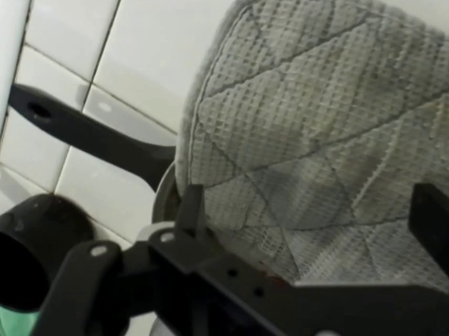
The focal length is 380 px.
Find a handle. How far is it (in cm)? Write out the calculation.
Pixel: (99, 137)
Edge pixels: (11, 87), (166, 169)
Apparent span = √((166 − 11)² + (169 − 87)²) = 175 px
Physical span ≈ 10.4 cm
Distance from the camera = focal length × physical span / apparent span = 380 × 10.4 / 175 = 22.6 cm
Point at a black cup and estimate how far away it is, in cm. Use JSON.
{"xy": [14, 252], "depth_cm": 30.9}
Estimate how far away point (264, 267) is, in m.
0.227
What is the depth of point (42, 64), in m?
0.274
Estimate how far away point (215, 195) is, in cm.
21.0
